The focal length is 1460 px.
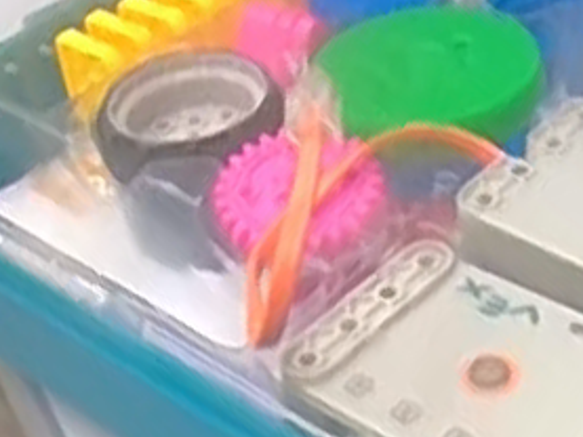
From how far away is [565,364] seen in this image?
0.287 metres

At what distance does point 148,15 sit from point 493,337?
180mm

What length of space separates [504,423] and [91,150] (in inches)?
5.97

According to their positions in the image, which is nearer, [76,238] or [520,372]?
[520,372]

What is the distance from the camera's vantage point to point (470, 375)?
0.947ft

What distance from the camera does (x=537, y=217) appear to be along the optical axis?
1.050ft

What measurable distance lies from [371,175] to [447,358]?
0.209 feet

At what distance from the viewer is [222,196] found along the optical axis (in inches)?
13.60

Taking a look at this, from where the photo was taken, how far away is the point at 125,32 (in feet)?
1.396

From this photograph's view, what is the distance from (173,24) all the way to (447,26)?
3.44 inches

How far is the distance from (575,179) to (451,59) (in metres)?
0.065

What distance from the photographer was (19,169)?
1.416 feet

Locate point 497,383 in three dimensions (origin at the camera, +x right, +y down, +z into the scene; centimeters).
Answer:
(4.0, 3.2, 28.7)

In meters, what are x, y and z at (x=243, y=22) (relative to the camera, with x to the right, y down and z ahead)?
(-0.014, -0.057, 0.420)

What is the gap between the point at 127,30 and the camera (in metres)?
0.426

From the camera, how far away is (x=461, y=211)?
327 millimetres

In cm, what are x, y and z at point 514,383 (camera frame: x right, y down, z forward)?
(4.3, 3.2, 28.6)

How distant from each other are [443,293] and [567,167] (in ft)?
0.149

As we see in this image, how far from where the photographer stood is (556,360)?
289 mm
